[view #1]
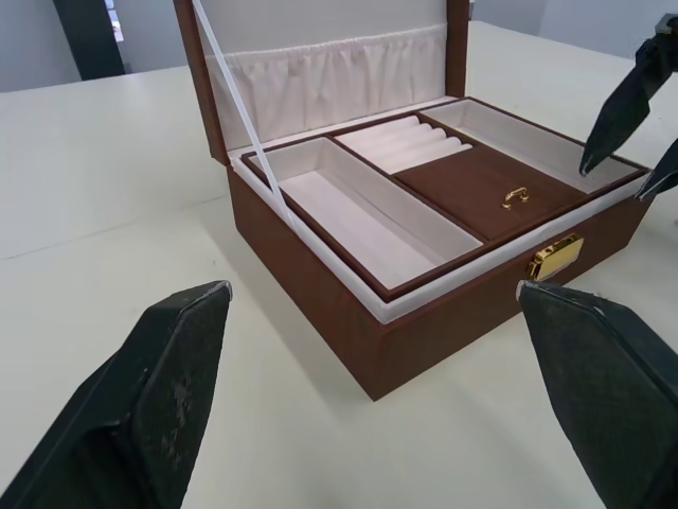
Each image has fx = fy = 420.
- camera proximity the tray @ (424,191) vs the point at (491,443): The point at (491,443)
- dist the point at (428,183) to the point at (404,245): 4.1 cm
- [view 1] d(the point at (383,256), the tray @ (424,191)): 4.5 cm
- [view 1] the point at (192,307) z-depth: 7.7 cm
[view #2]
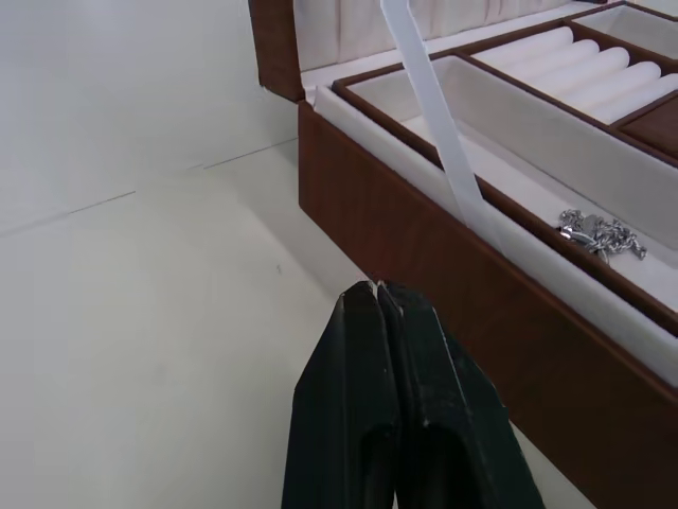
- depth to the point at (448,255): 12.5 cm
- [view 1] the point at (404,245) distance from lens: 24.7 cm
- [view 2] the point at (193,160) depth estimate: 22.4 cm
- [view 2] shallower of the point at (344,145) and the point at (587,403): The point at (587,403)
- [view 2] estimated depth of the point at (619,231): 14.1 cm
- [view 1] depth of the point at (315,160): 31.0 cm
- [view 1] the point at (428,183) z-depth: 25.1 cm
